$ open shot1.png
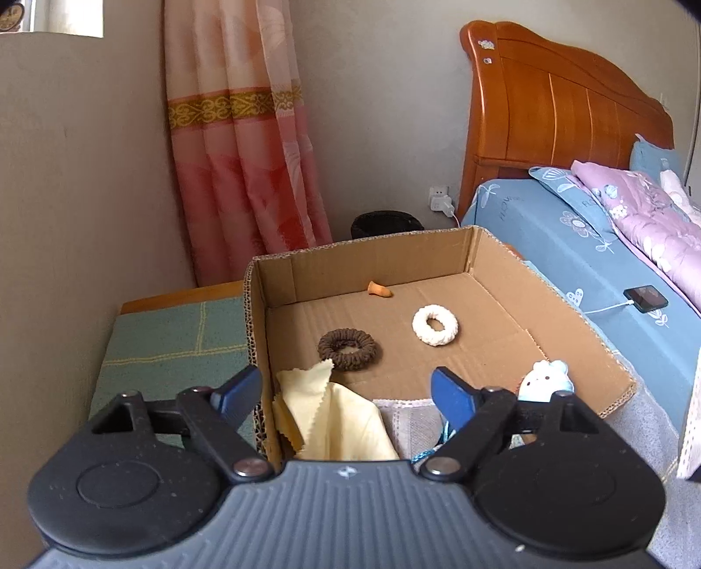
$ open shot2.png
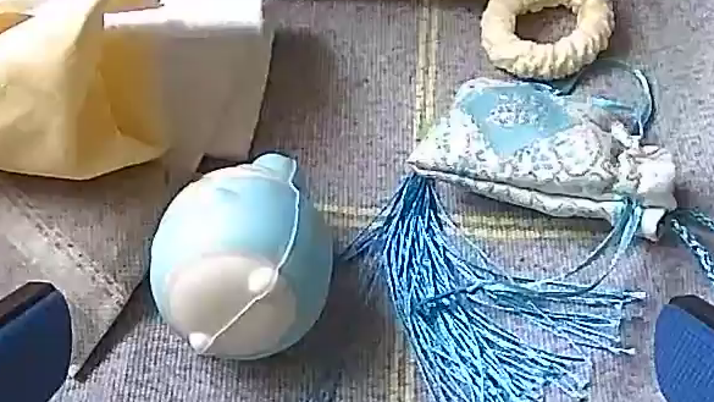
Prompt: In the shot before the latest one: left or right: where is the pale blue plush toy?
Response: Right

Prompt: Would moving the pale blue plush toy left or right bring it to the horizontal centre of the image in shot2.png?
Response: Right

